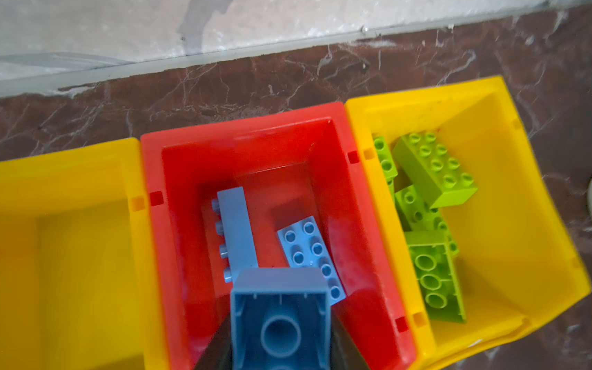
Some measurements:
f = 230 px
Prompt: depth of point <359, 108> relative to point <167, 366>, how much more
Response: 0.046m

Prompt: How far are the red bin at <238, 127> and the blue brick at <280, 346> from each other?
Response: 0.103m

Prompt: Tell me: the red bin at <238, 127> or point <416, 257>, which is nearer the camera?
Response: The red bin at <238, 127>

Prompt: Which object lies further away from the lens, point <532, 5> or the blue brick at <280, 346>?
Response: Point <532, 5>

